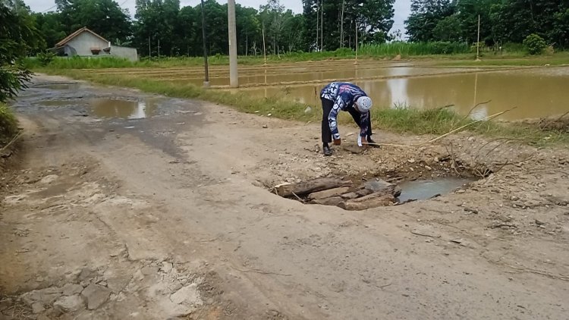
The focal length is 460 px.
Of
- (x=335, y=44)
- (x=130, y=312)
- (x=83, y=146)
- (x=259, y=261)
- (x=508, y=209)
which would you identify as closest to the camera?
(x=130, y=312)

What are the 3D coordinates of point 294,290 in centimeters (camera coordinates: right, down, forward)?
(7, 89, 309)

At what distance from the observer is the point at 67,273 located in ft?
11.3

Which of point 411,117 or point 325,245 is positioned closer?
point 325,245

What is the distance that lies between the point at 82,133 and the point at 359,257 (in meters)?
7.47

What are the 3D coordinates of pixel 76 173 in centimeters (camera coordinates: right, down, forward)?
(-289, 18, 632)

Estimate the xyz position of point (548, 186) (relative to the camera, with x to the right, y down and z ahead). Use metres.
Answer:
(2.83, 0.29, 4.90)

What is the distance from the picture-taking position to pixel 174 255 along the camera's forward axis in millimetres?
3689

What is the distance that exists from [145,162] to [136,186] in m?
1.16

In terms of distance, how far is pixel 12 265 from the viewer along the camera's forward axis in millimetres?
3588

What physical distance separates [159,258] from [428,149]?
15.6ft

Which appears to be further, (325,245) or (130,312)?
(325,245)

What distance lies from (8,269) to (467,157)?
5663mm

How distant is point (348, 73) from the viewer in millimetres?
25922

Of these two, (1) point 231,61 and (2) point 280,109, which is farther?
(1) point 231,61

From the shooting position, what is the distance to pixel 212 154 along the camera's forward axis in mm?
7035

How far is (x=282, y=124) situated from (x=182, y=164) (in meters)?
3.54

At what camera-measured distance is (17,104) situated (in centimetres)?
1522

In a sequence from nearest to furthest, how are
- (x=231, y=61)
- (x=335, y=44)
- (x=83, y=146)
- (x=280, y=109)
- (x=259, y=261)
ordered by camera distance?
(x=259, y=261)
(x=83, y=146)
(x=280, y=109)
(x=231, y=61)
(x=335, y=44)

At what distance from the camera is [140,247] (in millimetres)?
3850

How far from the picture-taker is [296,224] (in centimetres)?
421

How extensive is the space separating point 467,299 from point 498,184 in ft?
8.50

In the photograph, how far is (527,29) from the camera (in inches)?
1569
